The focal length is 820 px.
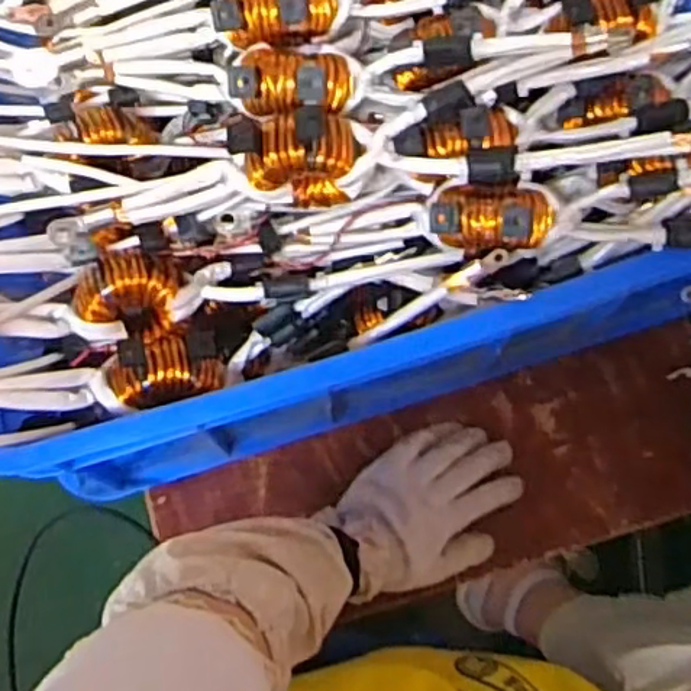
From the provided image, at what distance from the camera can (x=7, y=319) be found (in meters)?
0.543

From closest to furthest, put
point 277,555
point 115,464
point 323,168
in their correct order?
point 277,555 → point 323,168 → point 115,464

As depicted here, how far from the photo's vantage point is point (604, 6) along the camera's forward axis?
574mm

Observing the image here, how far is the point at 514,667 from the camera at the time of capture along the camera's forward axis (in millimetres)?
601

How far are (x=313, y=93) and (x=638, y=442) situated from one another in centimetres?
41.7

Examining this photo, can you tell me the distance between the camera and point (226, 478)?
2.313 ft

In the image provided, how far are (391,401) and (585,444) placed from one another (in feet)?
0.587

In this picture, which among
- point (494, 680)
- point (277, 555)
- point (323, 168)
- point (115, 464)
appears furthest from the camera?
point (115, 464)

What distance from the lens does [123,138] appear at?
59.5 centimetres

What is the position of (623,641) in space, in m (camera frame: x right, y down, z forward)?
(0.226, 0.240, 0.658)

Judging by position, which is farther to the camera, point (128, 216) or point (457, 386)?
point (457, 386)

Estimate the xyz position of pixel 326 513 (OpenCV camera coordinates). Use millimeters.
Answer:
(-15, 132, 640)

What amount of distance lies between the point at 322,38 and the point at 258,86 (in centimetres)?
6.7

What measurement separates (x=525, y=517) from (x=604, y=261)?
0.241 m

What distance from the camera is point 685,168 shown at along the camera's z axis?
1.689 feet

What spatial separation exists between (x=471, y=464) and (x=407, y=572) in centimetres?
10.9

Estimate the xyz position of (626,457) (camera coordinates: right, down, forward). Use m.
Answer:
(0.248, 0.098, 0.716)

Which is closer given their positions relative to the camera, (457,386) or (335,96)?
(335,96)

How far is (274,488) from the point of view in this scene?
0.706 m

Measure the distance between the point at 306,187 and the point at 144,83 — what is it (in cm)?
14.3

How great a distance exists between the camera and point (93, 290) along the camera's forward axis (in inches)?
22.37

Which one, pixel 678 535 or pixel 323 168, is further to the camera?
pixel 678 535

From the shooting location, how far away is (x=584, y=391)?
0.733 m
